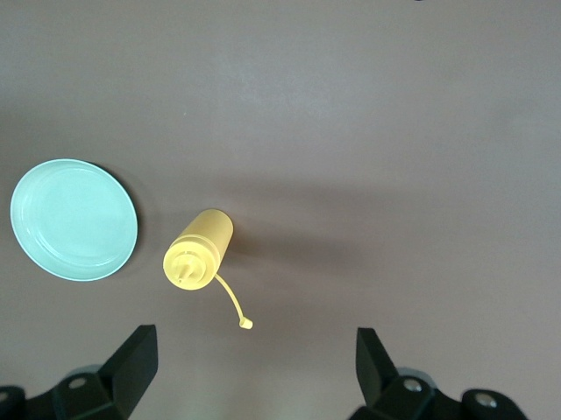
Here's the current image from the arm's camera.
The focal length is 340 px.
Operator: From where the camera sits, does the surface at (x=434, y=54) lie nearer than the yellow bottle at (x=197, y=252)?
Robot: nope
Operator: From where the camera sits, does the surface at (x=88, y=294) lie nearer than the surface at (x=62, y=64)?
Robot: nope
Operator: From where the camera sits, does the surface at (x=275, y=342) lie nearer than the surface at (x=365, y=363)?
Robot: nope
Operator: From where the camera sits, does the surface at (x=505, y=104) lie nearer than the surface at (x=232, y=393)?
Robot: yep
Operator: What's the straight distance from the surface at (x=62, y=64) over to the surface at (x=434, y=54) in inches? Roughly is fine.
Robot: Roughly 22 inches in a straight line.
